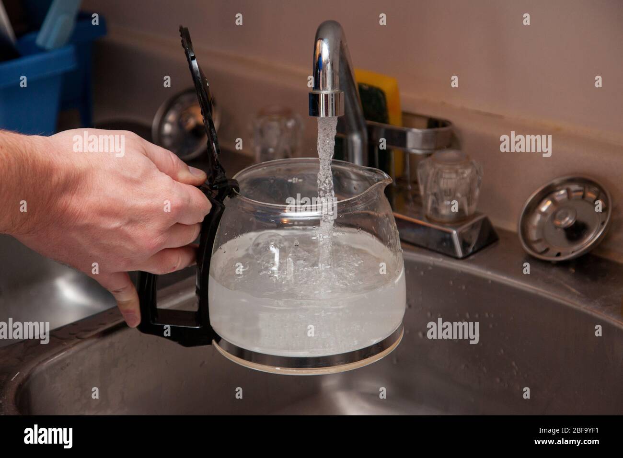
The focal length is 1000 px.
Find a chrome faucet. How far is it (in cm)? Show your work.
Pixel: (402, 138)
Endpoints: (315, 41), (467, 254)
Apparent size = √((467 − 315)² + (254 − 41)²) = 262 px
Real size ≈ 24.5 cm
Depth = focal length × real size / apparent size = 1000 × 24.5 / 262 = 93.5 cm
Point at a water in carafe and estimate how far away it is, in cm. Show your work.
Pixel: (307, 282)
Endpoints: (210, 317), (391, 252)
Apparent size = √((391 − 210)² + (317 − 252)²) = 192 px
Real size ≈ 13.1 cm
Depth = focal length × real size / apparent size = 1000 × 13.1 / 192 = 68.2 cm
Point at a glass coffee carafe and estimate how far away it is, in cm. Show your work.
Pixel: (298, 272)
Endpoints: (149, 332), (394, 220)
Apparent size = √((394 − 149)² + (332 − 220)²) = 269 px
Real size ≈ 18.5 cm
Depth = focal length × real size / apparent size = 1000 × 18.5 / 269 = 68.8 cm
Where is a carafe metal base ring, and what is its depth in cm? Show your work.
Pixel: (309, 362)
Endpoints: (220, 352), (398, 345)
Apparent size = √((398 − 220)² + (352 − 345)²) = 178 px
Real size ≈ 11.9 cm
Depth = focal length × real size / apparent size = 1000 × 11.9 / 178 = 66.9 cm
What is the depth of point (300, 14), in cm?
111.1
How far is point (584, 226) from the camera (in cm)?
89.1
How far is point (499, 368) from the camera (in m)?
0.903
